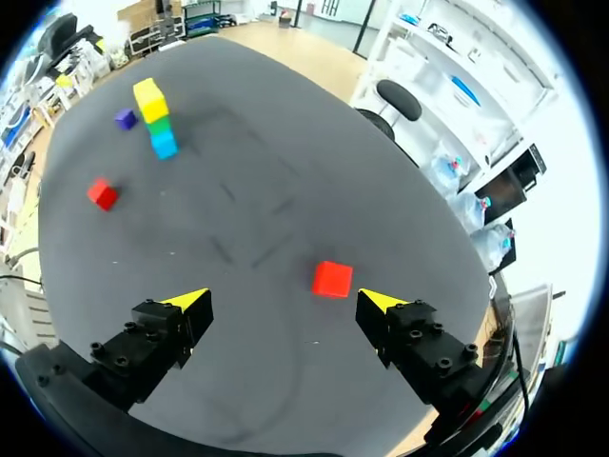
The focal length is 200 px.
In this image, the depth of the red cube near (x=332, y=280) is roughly 18.1 centimetres.
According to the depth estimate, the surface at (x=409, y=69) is 85.8 centimetres from the camera.
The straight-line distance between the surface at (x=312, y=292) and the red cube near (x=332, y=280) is 3.4 centimetres.
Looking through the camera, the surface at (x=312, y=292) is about 20.3 centimetres away.
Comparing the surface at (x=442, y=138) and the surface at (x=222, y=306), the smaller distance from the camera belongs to the surface at (x=222, y=306).
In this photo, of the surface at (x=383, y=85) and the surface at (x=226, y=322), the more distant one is the surface at (x=383, y=85).
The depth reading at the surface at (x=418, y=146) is 125.5 centimetres.
